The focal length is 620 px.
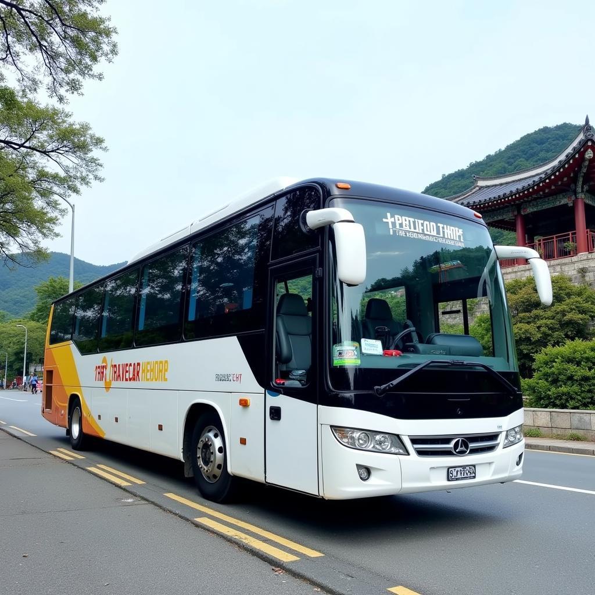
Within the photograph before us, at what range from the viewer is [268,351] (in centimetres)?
590

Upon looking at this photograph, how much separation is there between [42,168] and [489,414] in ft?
66.4

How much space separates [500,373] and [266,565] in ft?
8.98

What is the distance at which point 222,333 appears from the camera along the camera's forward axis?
6.83 meters

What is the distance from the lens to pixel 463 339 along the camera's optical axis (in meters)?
5.82

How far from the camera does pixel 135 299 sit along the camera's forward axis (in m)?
9.59

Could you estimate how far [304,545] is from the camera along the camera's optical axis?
203 inches

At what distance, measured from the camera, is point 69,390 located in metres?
12.7

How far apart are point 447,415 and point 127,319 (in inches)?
237

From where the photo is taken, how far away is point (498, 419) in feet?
18.5

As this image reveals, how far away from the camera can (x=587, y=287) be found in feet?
70.6

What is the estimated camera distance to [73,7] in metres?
13.4

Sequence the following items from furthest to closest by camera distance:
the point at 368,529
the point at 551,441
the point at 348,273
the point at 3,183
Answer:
the point at 3,183, the point at 551,441, the point at 368,529, the point at 348,273

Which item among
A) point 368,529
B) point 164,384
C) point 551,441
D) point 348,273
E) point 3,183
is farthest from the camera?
point 3,183

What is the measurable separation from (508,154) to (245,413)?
6184 cm

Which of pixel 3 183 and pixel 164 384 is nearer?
pixel 164 384

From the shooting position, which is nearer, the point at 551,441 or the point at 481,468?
the point at 481,468

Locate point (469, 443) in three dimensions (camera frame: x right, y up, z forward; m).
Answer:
(1.50, -1.27, 5.41)

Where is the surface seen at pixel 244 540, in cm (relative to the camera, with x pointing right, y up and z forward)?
(-45, -207, 530)

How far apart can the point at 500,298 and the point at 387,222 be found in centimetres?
151

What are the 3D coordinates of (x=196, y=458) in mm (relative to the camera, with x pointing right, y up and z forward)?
(-1167, -1850, 7145)

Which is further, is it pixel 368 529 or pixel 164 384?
pixel 164 384

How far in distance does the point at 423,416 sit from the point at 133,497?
403cm
